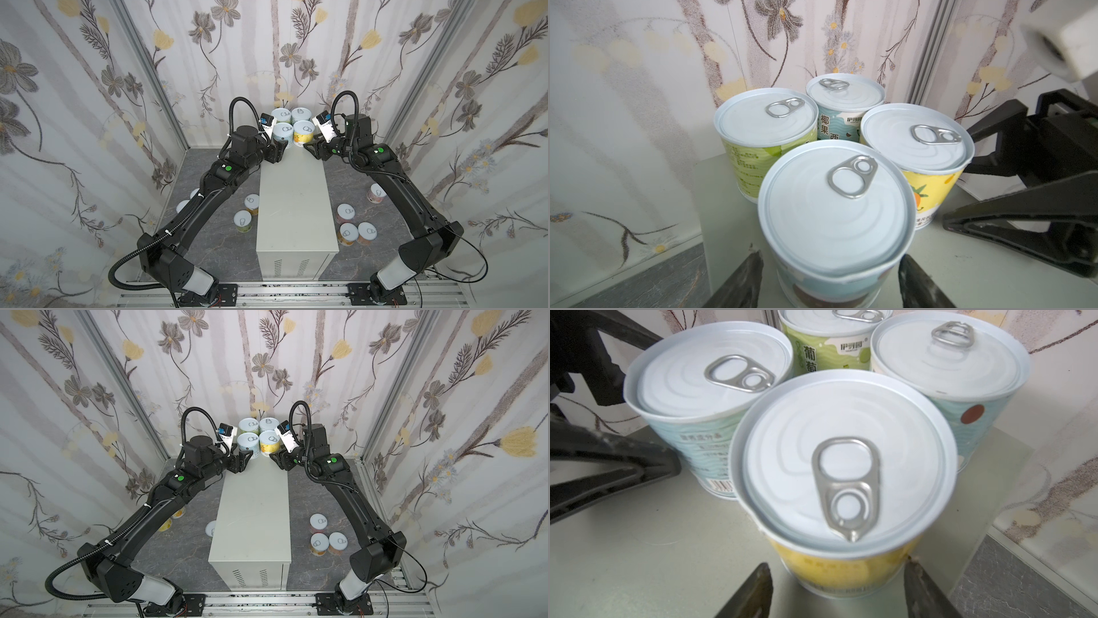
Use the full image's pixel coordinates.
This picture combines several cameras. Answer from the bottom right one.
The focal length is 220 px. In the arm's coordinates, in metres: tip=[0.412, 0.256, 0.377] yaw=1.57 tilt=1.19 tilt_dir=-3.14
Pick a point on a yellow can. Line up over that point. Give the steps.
Yellow can: at (841, 471)
Spot straight below the gripper: (834, 575)
Error right in the picture ≈ 0.002 m
Error up in the picture ≈ 0.019 m
Picture right, in the arm's axes = (cos(yaw), sin(yaw)) = (cos(1.57), sin(1.57)) = (0.001, 1.000)
Picture up, in the arm's axes = (-sin(yaw), cos(yaw)) = (-1.000, 0.001)
Move = error right × picture right + error up × picture up = 0.002 × (0.001, 1.000) + 0.019 × (-1.000, 0.001) = (-0.019, 0.002) m
New position = tip + move = (0.412, 0.256) + (-0.019, 0.002) = (0.393, 0.258) m
Distance to move = √((-0.019)² + 0.002²) = 0.019 m
Lined up before moving (within 0.02 m)? 0.019 < 0.02, so yes
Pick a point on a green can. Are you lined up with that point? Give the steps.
Green can: at (834, 325)
Spot straight below the gripper: (834, 575)
Error right in the picture ≈ -0.001 m
Error up in the picture ≈ 0.118 m
Picture right, in the arm's axes = (cos(yaw), sin(yaw)) = (cos(1.57), sin(1.57)) = (0.001, 1.000)
Picture up, in the arm's axes = (-sin(yaw), cos(yaw)) = (-1.000, 0.001)
Move = error right × picture right + error up × picture up = -0.001 × (0.001, 1.000) + 0.118 × (-1.000, 0.001) = (-0.118, -0.001) m
New position = tip + move = (0.412, 0.256) + (-0.118, -0.001) = (0.294, 0.255) m
Distance to move = √((-0.118)² + (-0.001)²) = 0.118 m
Lined up (within 0.02 m)? 0.118 ≥ 0.02, so no
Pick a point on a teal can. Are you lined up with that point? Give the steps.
Teal can: at (948, 370)
Spot straight below the gripper: (834, 575)
Error right in the picture ≈ 0.053 m
Error up in the picture ≈ 0.070 m
Picture right, in the arm's axes = (cos(yaw), sin(yaw)) = (cos(1.57), sin(1.57)) = (0.001, 1.000)
Picture up, in the arm's axes = (-sin(yaw), cos(yaw)) = (-1.000, 0.001)
Move = error right × picture right + error up × picture up = 0.053 × (0.001, 1.000) + 0.070 × (-1.000, 0.001) = (-0.070, 0.053) m
New position = tip + move = (0.412, 0.256) + (-0.070, 0.053) = (0.342, 0.309) m
Distance to move = √((-0.070)² + 0.053²) = 0.088 m
Lined up (within 0.02 m)? 0.088 ≥ 0.02, so no
